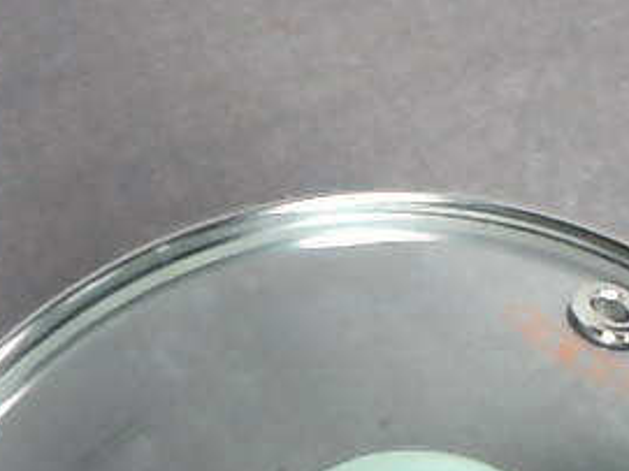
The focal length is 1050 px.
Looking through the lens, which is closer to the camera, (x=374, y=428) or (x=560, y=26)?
(x=374, y=428)

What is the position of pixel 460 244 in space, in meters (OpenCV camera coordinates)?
(0.024, 0.001, 0.173)

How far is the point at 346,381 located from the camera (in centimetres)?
17.4

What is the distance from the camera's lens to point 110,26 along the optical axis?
48.6 cm

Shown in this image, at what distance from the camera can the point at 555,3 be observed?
1.630 ft

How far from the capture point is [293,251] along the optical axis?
17.5cm

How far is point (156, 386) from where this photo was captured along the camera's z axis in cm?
17.2

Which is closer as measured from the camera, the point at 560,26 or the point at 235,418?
the point at 235,418

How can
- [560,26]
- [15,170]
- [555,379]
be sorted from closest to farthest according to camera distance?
[555,379]
[15,170]
[560,26]

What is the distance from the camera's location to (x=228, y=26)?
1.597ft

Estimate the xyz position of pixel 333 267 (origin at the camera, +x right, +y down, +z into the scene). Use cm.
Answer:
(0.3, 0.5, 17.5)

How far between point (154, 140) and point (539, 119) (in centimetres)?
16.5

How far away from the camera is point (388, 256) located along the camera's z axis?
174 mm

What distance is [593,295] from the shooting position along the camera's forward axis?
0.547ft

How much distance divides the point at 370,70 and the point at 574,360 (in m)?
0.322

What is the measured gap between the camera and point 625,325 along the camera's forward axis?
16.5cm

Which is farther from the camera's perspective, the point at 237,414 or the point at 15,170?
the point at 15,170

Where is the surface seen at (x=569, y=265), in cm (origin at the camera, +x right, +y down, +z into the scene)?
(4.2, 0.5, 17.0)

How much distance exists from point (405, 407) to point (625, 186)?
0.972ft

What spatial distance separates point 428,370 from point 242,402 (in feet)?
0.102

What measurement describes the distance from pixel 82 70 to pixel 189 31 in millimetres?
50

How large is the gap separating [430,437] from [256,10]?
0.350m

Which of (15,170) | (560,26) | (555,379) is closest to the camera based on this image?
(555,379)
